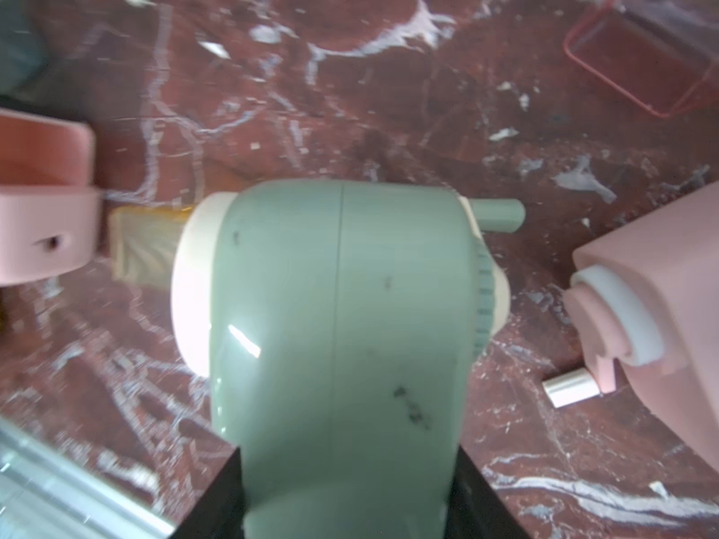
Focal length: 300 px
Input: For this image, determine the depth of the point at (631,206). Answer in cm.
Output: 13.5 cm
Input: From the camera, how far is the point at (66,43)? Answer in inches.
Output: 6.2 in
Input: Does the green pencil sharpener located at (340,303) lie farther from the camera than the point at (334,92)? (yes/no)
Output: no
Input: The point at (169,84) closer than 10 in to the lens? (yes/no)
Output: yes
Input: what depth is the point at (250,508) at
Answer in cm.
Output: 7.0 cm
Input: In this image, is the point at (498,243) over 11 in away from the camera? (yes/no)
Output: no
